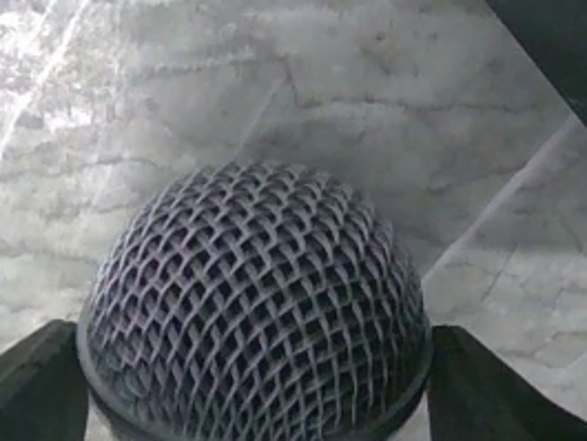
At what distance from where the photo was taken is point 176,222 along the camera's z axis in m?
0.14

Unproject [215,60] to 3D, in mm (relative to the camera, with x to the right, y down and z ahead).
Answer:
(-13, -26, 154)

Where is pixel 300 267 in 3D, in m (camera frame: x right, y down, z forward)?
(0.001, 0.006, 0.131)

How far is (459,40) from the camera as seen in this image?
15.1cm

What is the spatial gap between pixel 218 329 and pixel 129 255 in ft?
0.06

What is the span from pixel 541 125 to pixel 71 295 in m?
0.09

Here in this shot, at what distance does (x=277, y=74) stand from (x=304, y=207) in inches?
1.12

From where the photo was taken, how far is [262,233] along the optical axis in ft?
0.44

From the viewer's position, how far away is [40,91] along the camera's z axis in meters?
0.16

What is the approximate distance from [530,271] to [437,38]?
1.85 inches

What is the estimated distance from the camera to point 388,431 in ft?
0.44

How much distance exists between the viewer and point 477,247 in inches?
6.68

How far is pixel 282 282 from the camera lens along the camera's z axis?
0.13 metres

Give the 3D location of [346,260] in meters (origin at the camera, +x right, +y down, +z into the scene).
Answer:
(0.007, 0.006, 0.134)

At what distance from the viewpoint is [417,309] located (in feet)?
0.47

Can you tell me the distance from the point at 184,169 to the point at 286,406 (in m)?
0.05

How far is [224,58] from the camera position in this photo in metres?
0.15

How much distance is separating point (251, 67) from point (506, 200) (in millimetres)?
49
